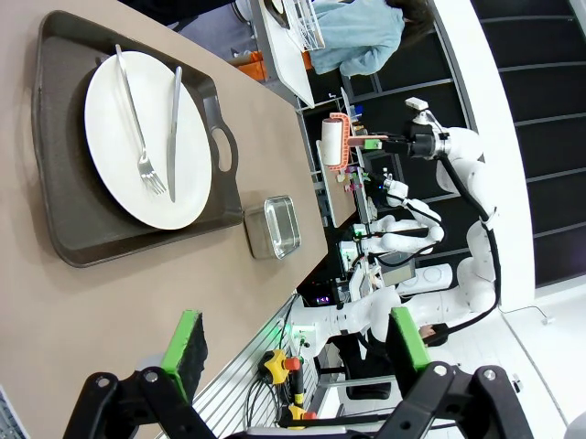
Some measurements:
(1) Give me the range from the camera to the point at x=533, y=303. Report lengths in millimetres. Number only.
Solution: 3949
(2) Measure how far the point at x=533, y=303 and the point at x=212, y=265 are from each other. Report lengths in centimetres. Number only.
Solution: 517.6
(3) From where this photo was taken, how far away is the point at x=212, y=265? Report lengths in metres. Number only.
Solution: 0.529
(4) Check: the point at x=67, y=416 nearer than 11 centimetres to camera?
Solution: Nope.
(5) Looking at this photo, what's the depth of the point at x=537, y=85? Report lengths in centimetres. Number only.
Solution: 362.2
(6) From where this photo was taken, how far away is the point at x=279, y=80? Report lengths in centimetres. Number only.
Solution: 124.6
